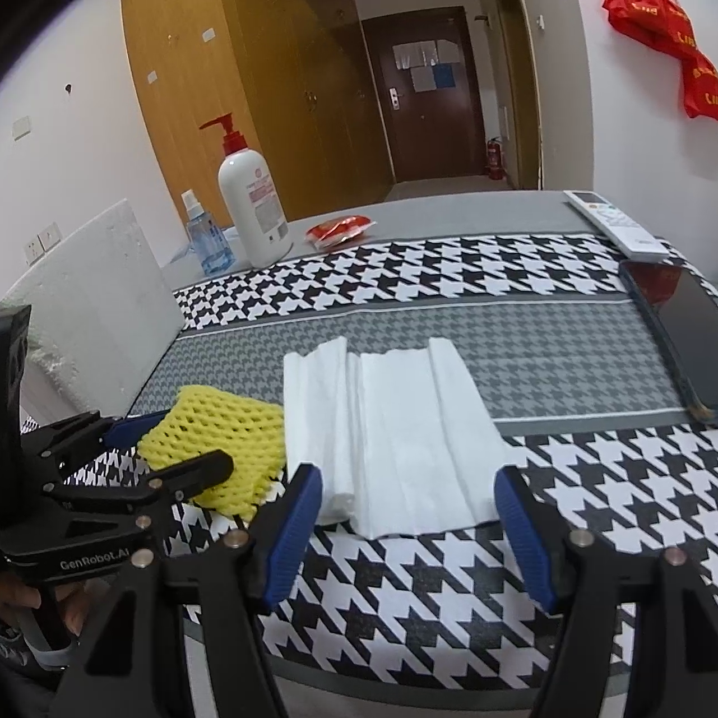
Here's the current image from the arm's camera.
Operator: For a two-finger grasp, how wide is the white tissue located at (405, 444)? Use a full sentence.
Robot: Measured across, the white tissue located at (405, 444) comes to 105 millimetres.
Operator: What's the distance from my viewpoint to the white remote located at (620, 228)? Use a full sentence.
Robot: From the viewpoint of this photo, the white remote located at (620, 228) is 270 millimetres away.
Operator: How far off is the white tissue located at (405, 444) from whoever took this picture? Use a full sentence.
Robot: From the lens, the white tissue located at (405, 444) is about 168 millimetres away.
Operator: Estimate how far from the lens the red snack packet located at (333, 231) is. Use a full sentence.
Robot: Along the camera's viewing axis, the red snack packet located at (333, 231) is 347 millimetres out.
